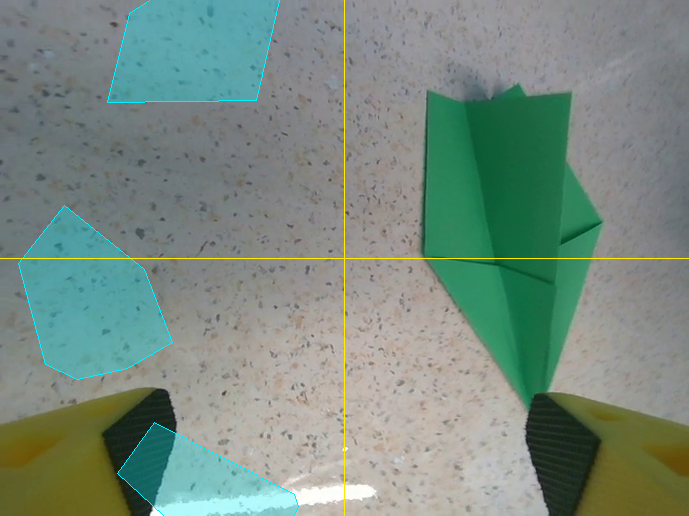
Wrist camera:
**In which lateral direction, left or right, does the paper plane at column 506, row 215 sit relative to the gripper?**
right

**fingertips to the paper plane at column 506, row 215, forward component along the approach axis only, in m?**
0.16 meters

